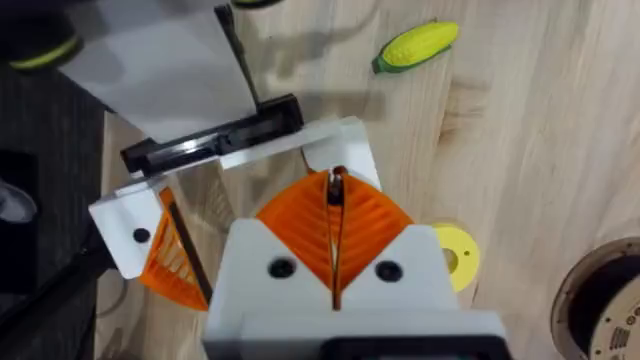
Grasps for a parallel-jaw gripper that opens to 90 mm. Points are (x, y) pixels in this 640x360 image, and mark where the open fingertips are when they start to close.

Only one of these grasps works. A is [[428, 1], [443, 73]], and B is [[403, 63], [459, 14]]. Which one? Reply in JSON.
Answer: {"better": "A", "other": "finger_hits_object"}

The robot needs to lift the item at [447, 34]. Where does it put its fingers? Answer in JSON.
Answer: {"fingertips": [[403, 21], [423, 72]]}

